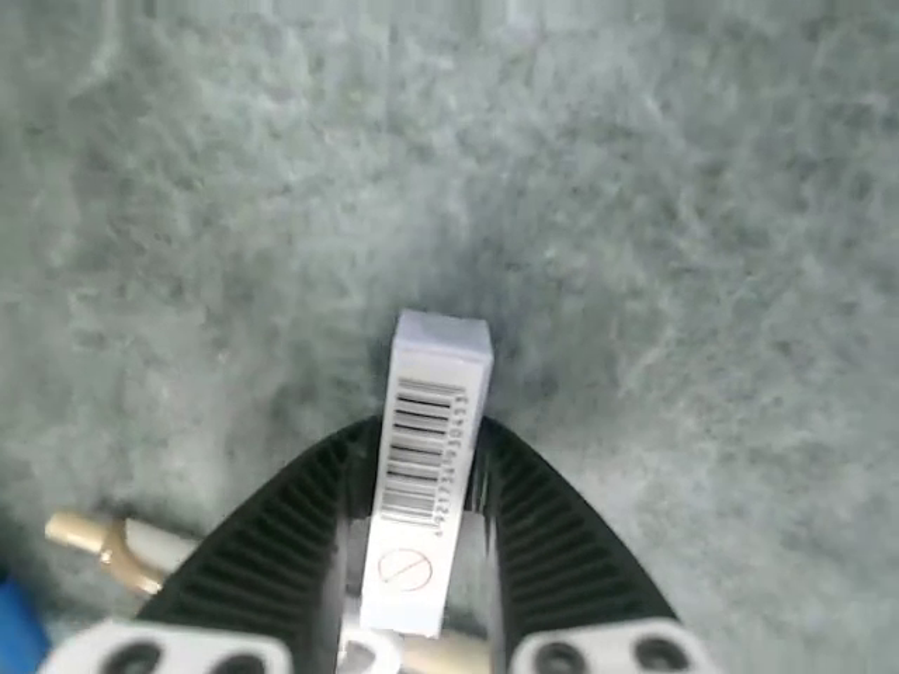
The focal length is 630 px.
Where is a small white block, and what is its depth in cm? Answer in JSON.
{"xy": [438, 377], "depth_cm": 10.2}
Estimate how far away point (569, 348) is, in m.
0.115
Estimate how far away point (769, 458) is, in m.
0.124
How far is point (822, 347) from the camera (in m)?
0.113
